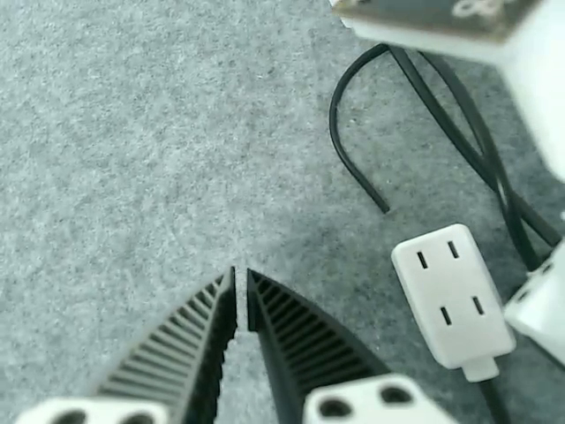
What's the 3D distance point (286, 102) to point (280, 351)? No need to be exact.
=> 0.15m
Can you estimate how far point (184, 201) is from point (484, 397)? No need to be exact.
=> 0.16m
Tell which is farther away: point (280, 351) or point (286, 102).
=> point (286, 102)
